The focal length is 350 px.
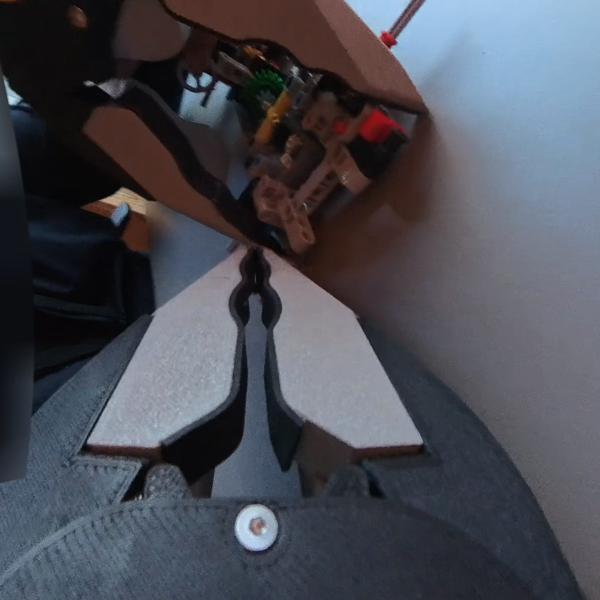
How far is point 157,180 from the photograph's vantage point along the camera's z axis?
0.477 feet

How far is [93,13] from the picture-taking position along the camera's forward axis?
10.3cm

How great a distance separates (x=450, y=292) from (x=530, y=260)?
21mm

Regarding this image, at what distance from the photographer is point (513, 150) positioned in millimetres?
105

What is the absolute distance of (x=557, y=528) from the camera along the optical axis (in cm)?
8.5

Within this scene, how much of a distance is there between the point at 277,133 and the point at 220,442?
0.143m

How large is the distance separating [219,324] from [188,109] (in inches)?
13.87

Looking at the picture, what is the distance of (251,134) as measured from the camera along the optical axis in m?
0.187

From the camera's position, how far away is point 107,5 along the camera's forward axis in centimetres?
10.5

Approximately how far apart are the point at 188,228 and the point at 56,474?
264 millimetres

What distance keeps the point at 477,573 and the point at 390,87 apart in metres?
0.122

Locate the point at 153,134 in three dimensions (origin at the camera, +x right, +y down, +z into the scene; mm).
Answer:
(-60, -66, 132)

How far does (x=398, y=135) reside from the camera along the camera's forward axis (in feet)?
0.375

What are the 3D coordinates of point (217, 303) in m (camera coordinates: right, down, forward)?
(-0.025, 0.001, 0.099)

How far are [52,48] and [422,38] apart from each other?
13.5 centimetres

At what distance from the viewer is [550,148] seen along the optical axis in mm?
98

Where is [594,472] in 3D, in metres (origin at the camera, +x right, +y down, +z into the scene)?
(0.058, 0.034, 0.082)

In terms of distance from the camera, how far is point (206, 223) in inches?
6.18
